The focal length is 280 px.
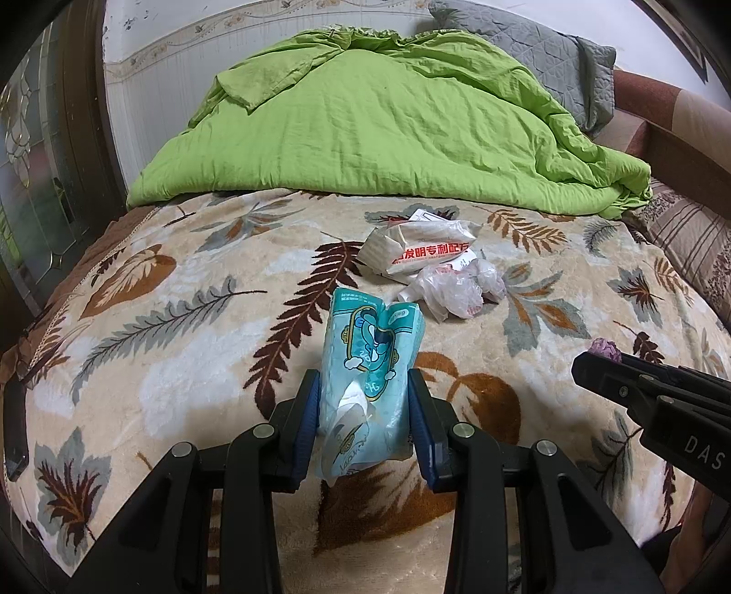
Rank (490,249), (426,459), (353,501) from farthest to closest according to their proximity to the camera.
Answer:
(490,249) > (353,501) > (426,459)

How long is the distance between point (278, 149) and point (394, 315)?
0.454m

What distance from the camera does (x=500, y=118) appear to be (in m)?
0.488

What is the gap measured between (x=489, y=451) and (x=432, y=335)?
0.547ft

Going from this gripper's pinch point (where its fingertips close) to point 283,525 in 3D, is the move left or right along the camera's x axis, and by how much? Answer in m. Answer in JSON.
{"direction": "left", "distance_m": 0.044}

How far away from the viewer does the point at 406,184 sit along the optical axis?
0.448 m

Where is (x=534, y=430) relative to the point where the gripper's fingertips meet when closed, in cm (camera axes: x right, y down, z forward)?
(11.8, 5.2, 2.4)

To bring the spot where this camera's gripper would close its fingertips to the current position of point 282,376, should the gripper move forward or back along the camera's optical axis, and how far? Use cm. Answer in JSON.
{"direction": "forward", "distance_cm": 6.3}

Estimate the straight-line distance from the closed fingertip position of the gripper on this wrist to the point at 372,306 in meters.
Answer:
0.034

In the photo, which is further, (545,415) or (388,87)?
(388,87)

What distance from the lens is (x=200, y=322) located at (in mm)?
231

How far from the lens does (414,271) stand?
26.3cm

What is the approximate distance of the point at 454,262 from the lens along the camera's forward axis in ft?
0.809

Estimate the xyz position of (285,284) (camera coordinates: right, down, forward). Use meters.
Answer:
(-0.078, -0.019, 0.269)

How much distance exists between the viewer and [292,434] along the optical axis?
0.256 feet

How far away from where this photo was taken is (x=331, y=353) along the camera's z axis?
0.375ft

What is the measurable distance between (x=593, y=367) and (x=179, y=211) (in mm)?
611

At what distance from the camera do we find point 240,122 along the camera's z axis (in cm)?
43.3

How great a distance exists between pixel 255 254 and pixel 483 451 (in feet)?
0.957

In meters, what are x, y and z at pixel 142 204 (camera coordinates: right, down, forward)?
(-0.506, -0.227, 0.462)

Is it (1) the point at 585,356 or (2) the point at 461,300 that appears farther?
(2) the point at 461,300

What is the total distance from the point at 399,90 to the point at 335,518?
680 mm

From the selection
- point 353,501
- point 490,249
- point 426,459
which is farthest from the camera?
point 490,249

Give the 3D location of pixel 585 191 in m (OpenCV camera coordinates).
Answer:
(0.501, -0.254, 0.449)

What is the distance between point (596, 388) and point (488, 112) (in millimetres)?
640

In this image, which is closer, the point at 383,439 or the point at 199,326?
the point at 383,439

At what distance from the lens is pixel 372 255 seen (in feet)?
0.856
